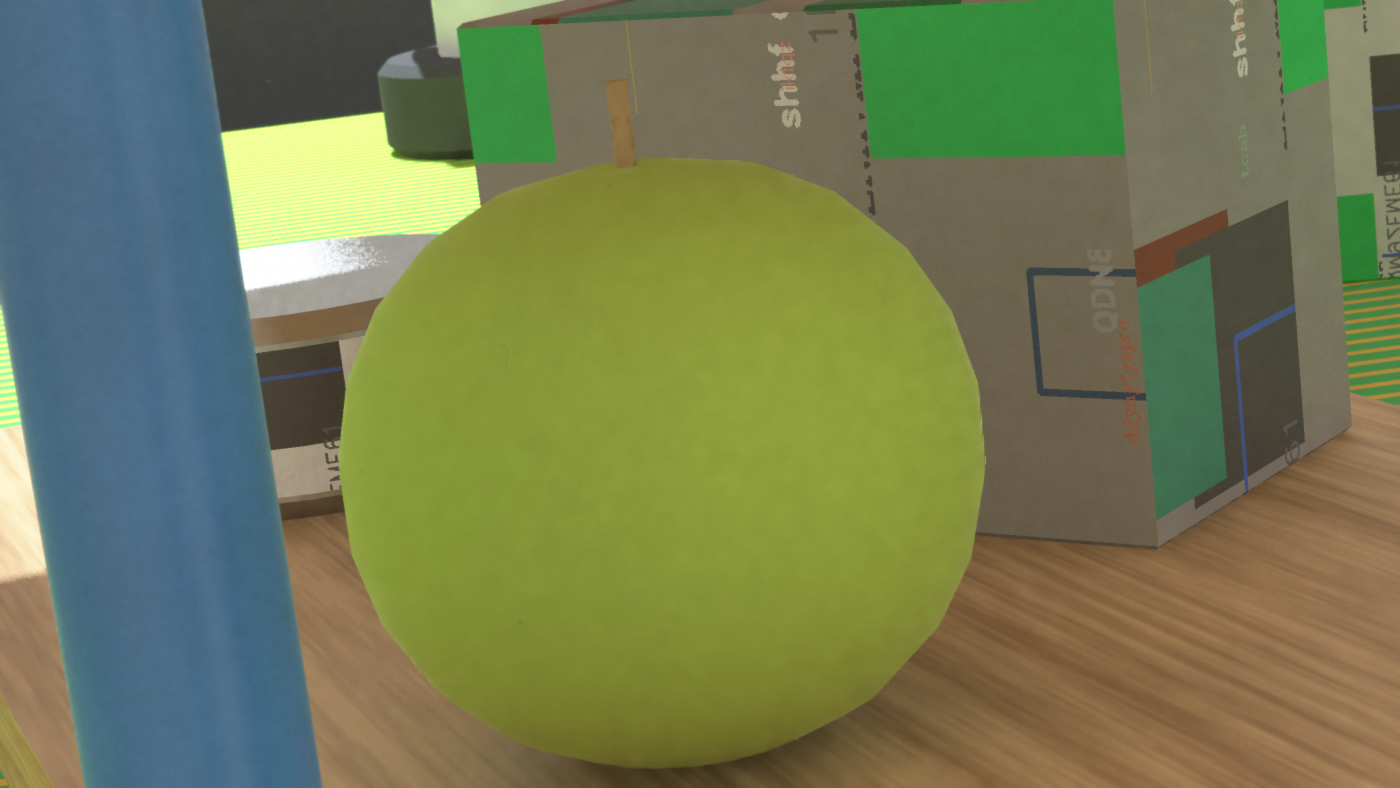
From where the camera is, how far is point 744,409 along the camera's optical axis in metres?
0.306

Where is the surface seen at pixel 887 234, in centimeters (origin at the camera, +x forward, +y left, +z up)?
(33.7, -2.2, 1.9)

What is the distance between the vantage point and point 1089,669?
359 mm

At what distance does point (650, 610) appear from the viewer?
0.308 metres

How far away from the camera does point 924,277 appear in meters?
0.337

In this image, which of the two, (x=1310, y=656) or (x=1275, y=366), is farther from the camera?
(x=1275, y=366)

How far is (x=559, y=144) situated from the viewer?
0.451 metres

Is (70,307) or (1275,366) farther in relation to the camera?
(1275,366)

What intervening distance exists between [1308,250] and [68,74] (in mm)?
259

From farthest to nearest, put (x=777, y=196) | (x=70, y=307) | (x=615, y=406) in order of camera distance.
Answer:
(x=777, y=196) → (x=615, y=406) → (x=70, y=307)

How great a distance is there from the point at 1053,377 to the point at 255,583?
19.0 cm

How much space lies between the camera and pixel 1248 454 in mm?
427

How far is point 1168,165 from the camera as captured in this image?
1.320 ft

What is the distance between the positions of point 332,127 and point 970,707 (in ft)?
2.857

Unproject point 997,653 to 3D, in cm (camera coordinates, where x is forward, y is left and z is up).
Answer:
(37.0, -3.9, -3.4)

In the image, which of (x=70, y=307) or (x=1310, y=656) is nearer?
(x=70, y=307)

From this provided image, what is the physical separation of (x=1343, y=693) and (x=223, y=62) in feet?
3.460

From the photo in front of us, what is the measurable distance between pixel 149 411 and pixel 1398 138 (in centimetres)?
45.9

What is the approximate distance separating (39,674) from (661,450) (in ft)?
0.471

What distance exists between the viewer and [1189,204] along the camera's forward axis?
408 mm

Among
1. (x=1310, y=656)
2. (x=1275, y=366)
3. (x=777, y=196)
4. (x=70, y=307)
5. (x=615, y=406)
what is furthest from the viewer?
(x=1275, y=366)

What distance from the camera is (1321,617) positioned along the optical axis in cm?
36.8

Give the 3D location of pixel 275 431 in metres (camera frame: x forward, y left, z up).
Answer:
(0.473, 0.071, -0.006)
